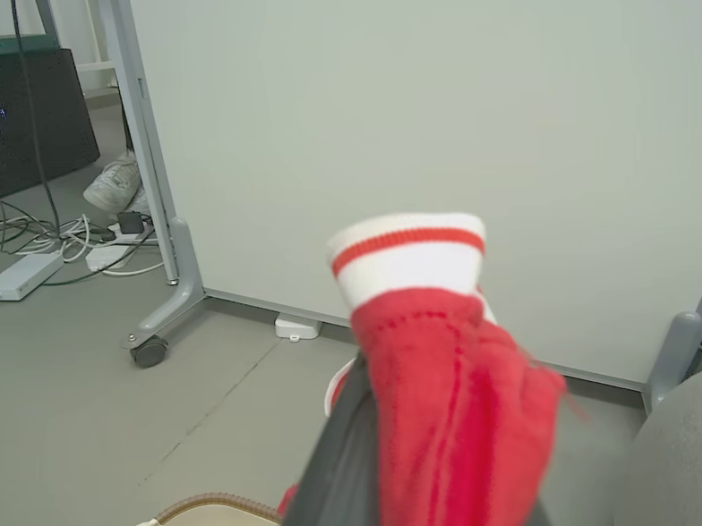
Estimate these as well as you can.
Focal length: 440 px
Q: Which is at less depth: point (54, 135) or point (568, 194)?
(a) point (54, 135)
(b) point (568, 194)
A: b
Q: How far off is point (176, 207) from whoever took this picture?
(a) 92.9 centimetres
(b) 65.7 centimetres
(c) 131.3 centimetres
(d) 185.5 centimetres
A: a
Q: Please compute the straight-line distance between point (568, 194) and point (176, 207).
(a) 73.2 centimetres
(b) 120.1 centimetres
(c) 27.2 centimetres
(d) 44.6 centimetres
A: a
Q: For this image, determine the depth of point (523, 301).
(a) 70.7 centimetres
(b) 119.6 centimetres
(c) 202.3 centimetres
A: a
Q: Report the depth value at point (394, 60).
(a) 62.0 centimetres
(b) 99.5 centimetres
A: a
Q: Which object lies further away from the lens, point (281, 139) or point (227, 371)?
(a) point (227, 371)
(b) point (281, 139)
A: a
